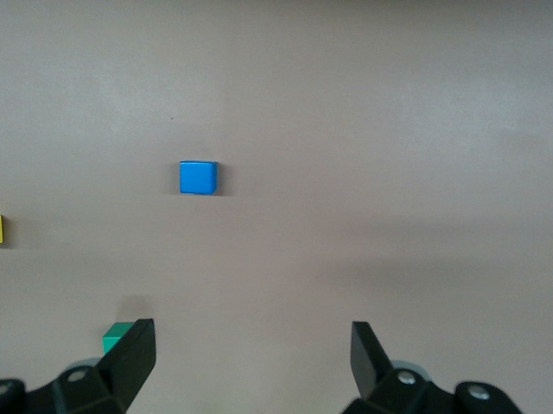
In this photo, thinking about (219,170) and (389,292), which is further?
(389,292)

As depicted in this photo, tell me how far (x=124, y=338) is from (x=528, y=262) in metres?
0.699

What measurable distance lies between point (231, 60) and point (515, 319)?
692 mm

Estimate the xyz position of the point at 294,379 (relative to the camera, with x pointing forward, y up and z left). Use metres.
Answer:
(0.638, -0.330, -0.030)

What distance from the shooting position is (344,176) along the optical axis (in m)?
0.568

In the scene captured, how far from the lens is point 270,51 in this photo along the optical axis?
0.527 m

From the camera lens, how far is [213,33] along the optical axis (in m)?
0.520

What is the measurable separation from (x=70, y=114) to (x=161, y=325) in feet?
1.298

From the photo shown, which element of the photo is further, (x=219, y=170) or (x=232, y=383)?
(x=232, y=383)

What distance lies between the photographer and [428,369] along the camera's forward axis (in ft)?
2.100

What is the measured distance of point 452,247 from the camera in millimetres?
595

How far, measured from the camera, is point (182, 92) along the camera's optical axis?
1.760 feet

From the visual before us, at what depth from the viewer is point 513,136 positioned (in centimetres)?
56.1

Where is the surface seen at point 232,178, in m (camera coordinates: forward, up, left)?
(0.564, 0.051, 0.077)

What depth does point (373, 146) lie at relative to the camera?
22.00 inches

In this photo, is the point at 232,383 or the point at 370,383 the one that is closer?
the point at 370,383

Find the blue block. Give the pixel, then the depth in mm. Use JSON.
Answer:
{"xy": [198, 177], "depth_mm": 514}

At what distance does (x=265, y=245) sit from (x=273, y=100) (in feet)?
0.803
